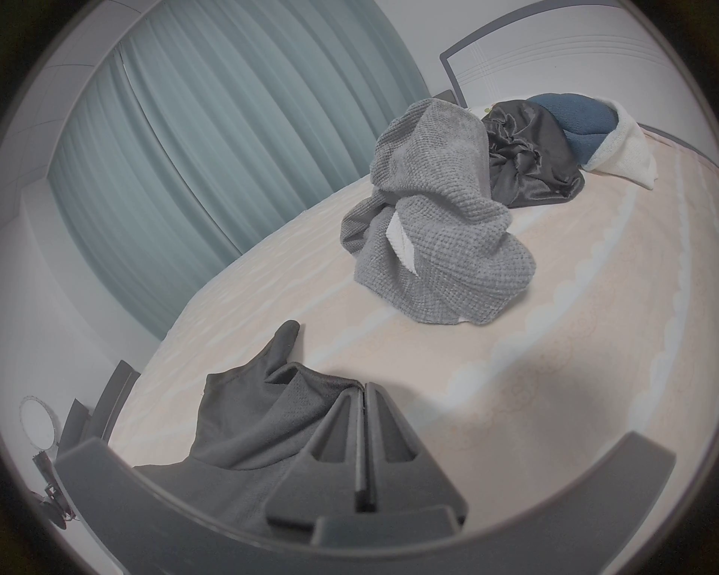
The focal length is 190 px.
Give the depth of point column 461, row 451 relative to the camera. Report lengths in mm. ~64 mm.
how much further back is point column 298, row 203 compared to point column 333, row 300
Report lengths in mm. ~973 mm.
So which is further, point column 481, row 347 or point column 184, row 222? Point column 184, row 222.
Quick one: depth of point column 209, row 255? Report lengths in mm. ~1223 mm.
